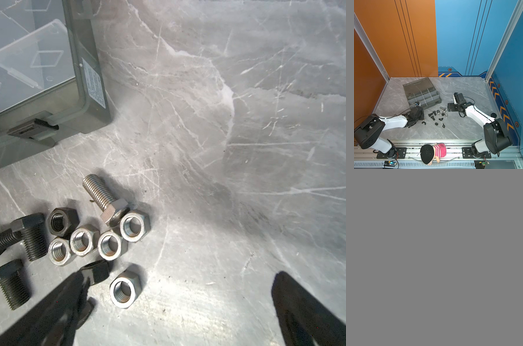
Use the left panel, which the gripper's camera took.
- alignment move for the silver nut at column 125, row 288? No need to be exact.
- left: 0.05 m, down: 0.08 m
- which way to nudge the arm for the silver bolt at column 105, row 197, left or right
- left
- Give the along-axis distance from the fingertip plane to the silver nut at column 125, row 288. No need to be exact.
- about 0.05 m
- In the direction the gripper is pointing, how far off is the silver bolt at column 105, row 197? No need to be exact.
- about 0.08 m
